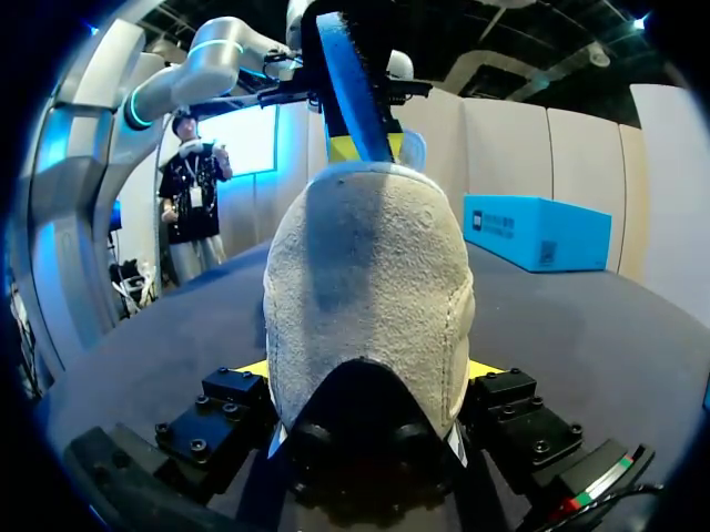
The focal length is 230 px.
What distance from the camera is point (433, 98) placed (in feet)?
4.756

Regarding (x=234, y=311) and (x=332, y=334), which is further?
(x=234, y=311)

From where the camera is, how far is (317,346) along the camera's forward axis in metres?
0.064

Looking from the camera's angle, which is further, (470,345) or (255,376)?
(470,345)

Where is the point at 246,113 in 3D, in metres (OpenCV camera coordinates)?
(-1.089, -1.408, 1.492)

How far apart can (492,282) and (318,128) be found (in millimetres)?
1945

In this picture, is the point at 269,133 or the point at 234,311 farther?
the point at 269,133

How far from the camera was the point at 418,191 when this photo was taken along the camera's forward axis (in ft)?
0.227

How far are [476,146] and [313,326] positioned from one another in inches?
83.91

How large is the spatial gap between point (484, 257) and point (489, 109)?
6.203 feet

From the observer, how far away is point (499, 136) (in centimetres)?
152.4

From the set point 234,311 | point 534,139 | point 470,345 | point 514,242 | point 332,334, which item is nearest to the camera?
point 332,334

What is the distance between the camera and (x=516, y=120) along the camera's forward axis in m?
1.403

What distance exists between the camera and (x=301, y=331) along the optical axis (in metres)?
0.066

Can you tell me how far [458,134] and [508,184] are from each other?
596 mm

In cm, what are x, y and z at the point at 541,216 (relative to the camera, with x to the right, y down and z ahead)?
(30.9, -10.1, 32.9)

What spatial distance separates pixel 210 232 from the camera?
1243mm

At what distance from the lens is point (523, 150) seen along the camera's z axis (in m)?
1.480

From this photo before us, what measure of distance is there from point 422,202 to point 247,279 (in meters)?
0.361

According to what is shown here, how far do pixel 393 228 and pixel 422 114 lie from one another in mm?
1884

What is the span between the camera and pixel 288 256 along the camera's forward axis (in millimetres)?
70

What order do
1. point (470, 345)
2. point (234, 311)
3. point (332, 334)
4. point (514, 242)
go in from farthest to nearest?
point (514, 242) → point (234, 311) → point (470, 345) → point (332, 334)

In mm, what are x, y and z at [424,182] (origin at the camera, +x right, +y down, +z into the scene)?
(18, -30, 71)
